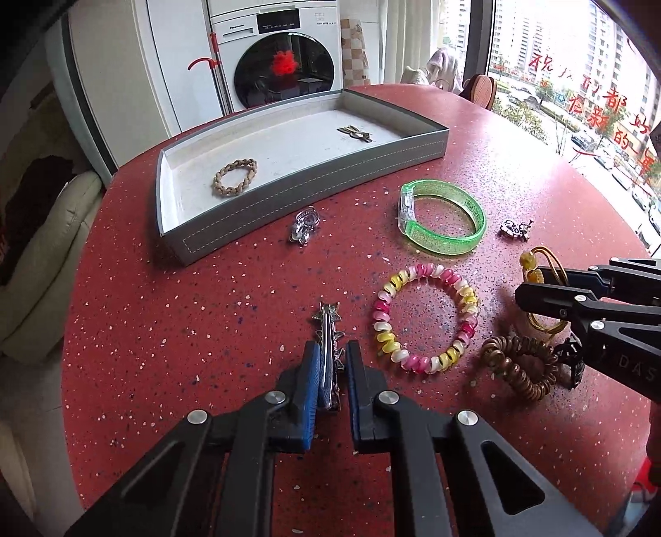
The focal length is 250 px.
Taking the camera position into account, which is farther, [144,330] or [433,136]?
[433,136]

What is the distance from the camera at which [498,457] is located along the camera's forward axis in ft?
0.158

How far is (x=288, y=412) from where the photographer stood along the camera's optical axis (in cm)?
7.5

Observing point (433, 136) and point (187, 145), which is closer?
point (433, 136)

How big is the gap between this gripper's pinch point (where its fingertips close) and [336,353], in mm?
6

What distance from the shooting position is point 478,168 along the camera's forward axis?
0.239m

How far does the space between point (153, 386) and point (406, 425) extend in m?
0.154

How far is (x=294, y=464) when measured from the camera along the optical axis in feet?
0.338

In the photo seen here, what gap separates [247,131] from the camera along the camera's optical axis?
11.91 inches

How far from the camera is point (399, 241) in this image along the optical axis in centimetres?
17.8

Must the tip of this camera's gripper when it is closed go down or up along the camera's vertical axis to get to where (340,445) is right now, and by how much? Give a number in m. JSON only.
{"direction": "down", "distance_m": 0.046}

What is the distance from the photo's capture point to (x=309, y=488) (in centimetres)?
9.6

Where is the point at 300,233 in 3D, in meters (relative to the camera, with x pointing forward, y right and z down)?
(0.177, -0.023, -0.035)

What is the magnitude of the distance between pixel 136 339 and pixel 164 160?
0.237 meters

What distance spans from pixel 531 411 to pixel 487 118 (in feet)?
1.644

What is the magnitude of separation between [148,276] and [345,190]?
0.620 feet

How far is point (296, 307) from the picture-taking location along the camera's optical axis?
0.153m

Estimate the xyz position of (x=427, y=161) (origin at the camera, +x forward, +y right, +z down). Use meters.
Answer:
(0.240, 0.102, -0.131)

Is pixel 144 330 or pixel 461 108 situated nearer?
pixel 144 330

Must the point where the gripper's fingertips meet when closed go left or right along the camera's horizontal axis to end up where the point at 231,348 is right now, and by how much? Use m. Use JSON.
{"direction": "left", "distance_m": 0.060}

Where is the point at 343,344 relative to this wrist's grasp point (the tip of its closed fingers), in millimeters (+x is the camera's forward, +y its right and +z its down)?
(9, 6, 0)

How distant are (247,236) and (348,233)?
79 millimetres

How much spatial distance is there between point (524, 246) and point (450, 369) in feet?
0.441

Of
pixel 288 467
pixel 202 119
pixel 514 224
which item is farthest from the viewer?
pixel 202 119

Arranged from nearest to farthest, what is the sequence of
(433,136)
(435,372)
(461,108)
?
(435,372) < (433,136) < (461,108)

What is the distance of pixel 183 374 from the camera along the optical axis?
0.429 feet

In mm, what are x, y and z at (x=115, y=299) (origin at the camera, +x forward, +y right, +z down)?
(166, -195, 15)
